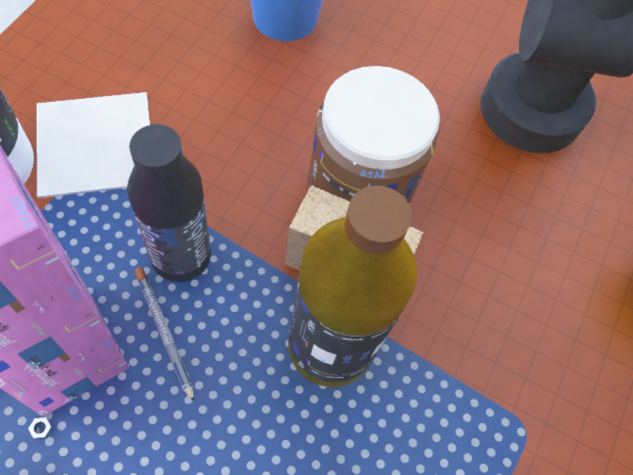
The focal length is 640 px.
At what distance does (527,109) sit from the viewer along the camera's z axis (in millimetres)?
558

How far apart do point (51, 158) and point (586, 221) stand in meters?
0.46

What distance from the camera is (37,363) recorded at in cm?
36.6

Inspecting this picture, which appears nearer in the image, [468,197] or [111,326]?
[111,326]

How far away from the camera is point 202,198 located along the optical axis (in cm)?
42.4

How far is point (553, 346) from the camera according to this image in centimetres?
50.1

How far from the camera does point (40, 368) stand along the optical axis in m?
0.38

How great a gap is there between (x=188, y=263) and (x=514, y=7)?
17.10 inches

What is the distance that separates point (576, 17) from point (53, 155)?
1.384 ft

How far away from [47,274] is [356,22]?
0.44 metres

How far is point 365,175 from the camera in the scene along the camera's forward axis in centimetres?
44.4

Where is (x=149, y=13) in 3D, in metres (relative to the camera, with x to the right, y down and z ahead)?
(-0.162, -0.217, 0.615)

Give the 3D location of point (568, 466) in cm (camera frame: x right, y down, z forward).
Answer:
(17.8, 16.2, 46.1)

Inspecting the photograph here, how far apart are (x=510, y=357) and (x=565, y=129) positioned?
20.3 centimetres

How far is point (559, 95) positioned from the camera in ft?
1.76

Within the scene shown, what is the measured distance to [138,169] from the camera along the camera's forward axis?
0.37 metres

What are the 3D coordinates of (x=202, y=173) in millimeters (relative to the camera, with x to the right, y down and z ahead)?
(-96, -54, 541)

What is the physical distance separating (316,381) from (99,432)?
6.14 inches

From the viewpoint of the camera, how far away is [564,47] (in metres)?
0.48
